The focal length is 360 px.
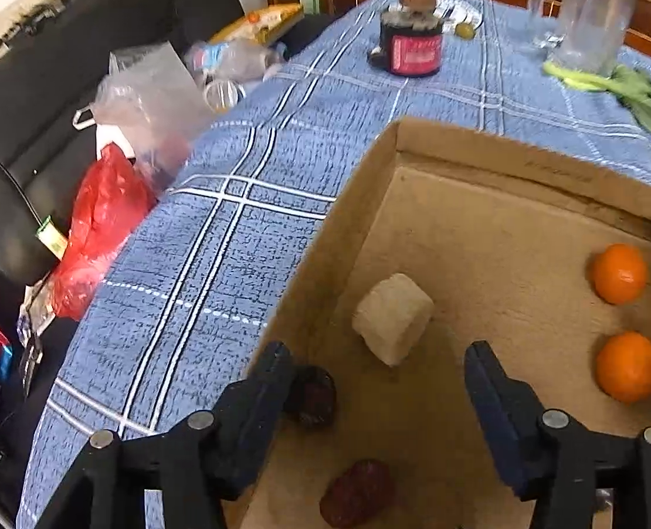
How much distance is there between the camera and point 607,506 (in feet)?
0.31

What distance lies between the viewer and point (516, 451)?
6.3 cm

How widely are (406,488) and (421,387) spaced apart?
0.149 ft

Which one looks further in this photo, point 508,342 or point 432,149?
point 432,149

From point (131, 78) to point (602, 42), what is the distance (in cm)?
66.8

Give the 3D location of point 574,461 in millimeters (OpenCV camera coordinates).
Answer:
(49, 41, 52)

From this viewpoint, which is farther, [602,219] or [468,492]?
[602,219]

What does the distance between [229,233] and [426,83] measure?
21.4 centimetres

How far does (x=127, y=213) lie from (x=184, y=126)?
0.622 ft

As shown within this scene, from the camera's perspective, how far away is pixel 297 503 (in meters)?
0.13

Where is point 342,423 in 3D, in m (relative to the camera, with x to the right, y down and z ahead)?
(0.006, 0.068, 0.143)

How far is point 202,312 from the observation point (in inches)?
7.08

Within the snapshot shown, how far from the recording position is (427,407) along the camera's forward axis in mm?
141

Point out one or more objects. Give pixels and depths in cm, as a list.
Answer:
- shallow cardboard box (532, 168): 17.7 cm
- orange (619, 273): 13.5 cm
- pale beige chunk (392, 319): 13.7 cm

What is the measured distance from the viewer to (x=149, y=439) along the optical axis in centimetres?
7.5

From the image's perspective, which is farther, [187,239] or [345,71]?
[345,71]

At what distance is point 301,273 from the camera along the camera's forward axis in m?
0.15

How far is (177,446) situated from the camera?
0.223ft
